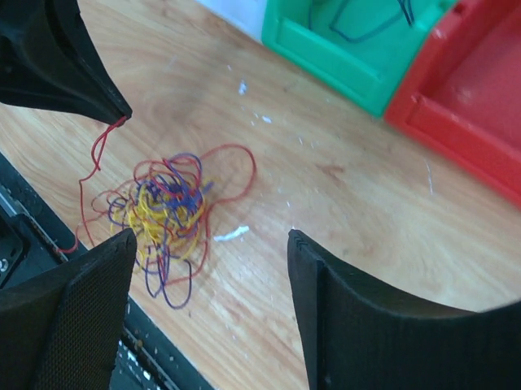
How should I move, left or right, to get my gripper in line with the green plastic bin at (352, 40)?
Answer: right
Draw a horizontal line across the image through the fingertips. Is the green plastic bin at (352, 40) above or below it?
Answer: Above
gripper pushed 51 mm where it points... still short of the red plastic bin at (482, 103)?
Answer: Yes
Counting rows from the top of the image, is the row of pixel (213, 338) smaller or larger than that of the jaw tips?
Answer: Larger
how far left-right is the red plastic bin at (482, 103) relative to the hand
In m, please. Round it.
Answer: right: 0.19
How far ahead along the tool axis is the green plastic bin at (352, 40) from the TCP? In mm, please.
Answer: 202
